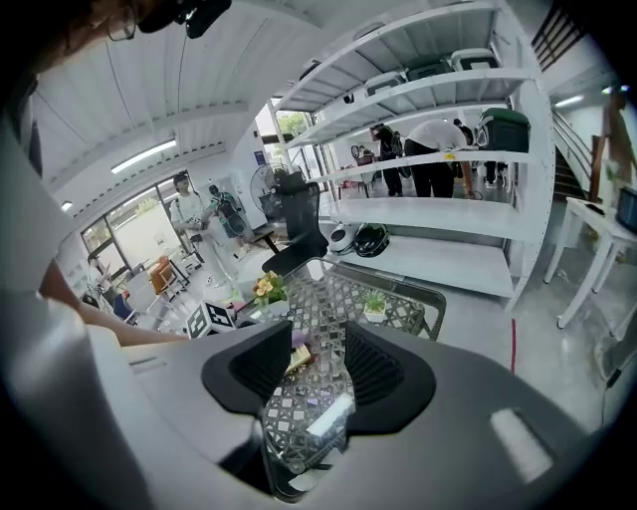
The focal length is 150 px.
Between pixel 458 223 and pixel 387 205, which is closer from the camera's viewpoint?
pixel 458 223

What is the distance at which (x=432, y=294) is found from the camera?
378 mm

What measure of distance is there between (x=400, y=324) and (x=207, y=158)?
4.79 meters

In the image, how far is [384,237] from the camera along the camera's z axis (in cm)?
142.1

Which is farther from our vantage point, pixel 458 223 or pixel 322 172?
pixel 322 172

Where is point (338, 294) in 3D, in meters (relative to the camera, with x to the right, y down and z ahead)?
(0.071, 0.160, 0.528)

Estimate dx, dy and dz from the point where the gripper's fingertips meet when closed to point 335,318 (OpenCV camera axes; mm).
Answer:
(58, 159, 335)

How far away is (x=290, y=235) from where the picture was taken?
1521mm

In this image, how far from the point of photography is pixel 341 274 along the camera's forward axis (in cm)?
62.0

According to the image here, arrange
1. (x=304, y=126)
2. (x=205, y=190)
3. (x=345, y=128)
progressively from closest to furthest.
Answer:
(x=345, y=128) → (x=205, y=190) → (x=304, y=126)

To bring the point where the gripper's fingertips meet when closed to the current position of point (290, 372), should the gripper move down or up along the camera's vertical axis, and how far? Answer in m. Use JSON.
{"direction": "down", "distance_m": 0.253}

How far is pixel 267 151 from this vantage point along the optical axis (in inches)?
161.67

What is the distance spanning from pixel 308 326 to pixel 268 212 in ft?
13.39

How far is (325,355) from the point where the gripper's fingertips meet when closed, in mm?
323

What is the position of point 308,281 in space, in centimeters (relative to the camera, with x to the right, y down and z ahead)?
(-4.9, 13.7, 64.6)

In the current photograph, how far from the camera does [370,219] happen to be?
1.15 m

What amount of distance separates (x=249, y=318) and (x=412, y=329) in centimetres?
41.6

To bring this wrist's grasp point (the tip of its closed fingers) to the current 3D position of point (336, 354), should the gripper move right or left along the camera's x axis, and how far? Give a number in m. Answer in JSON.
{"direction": "right", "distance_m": 0.052}

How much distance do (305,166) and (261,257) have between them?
173.42 inches

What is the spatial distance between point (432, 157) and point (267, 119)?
18.022ft

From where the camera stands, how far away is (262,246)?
295.4 centimetres

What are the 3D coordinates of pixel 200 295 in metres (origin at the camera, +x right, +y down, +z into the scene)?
(-1.969, 0.751, 2.061)

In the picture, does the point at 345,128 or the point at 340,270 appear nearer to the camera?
the point at 340,270

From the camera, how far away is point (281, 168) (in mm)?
4270

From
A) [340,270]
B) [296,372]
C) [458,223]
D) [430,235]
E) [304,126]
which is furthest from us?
[304,126]

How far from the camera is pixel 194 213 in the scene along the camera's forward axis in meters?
1.38

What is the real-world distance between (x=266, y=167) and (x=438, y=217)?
178.64 inches
